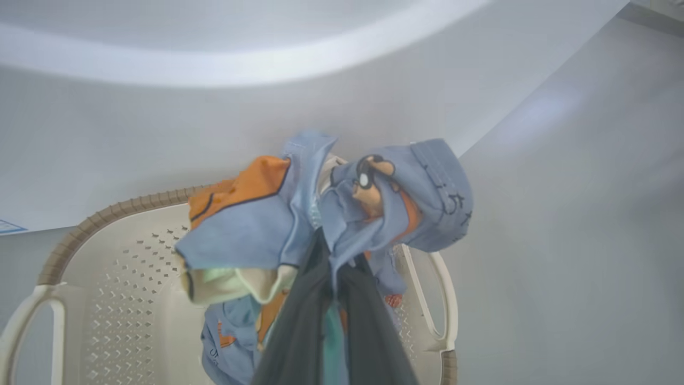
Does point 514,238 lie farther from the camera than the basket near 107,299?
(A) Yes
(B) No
(A)
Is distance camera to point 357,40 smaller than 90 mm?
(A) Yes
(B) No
(B)
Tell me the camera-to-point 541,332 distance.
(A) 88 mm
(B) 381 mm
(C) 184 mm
(B)
